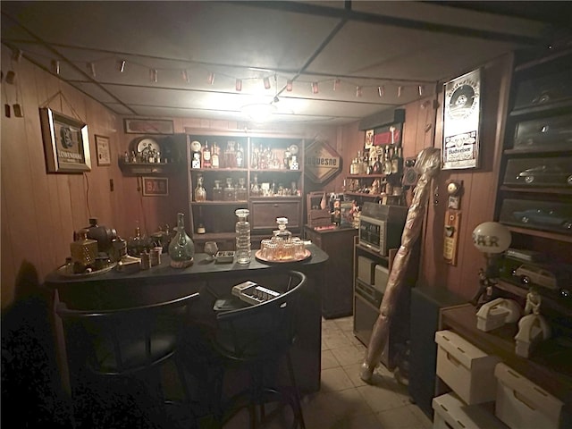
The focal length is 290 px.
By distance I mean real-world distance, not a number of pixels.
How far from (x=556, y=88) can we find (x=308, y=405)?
2276 mm

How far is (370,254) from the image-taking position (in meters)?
2.78

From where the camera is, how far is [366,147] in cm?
333

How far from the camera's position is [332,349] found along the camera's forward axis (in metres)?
2.66

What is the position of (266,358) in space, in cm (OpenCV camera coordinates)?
(-9, 71, 145)

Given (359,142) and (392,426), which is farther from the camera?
(359,142)

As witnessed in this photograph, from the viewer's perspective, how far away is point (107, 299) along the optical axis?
1637 mm

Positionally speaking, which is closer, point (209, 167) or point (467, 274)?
point (467, 274)

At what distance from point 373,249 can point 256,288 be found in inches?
54.1

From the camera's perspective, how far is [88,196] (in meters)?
2.34

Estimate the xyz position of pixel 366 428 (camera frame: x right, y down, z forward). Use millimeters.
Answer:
(502, 1329, 1820)

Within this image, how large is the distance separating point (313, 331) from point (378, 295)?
32.8 inches

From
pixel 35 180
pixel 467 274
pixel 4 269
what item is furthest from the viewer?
pixel 467 274

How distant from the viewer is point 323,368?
238 centimetres

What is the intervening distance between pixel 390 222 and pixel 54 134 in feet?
8.00

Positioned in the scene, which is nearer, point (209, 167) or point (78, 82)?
point (78, 82)

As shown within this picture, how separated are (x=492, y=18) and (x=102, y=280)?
7.27ft

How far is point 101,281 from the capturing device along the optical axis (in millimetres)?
1566

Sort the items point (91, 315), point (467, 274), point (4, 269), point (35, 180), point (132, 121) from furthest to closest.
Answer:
point (132, 121) → point (467, 274) → point (35, 180) → point (4, 269) → point (91, 315)

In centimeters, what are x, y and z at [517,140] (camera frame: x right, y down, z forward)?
(122, -39, 154)

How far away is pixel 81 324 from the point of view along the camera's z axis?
135cm

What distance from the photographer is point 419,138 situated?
2512mm

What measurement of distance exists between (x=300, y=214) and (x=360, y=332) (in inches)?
60.8
